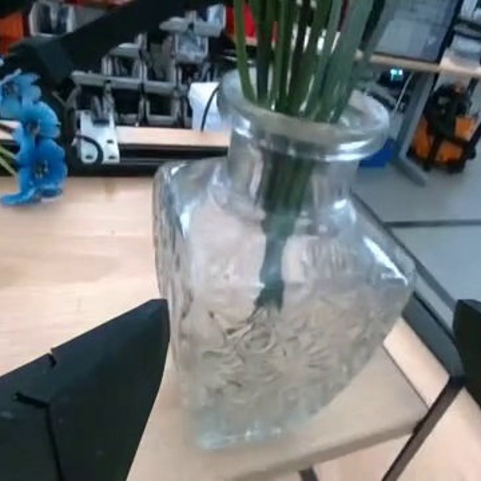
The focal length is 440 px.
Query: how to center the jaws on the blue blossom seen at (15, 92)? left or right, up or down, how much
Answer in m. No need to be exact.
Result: left 0.16, then up 0.05
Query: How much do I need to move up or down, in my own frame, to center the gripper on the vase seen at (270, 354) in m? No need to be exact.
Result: down 0.02
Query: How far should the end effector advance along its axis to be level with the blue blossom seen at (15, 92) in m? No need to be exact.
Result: 0.17
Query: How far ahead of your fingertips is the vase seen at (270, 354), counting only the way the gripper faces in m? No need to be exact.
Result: 0.01
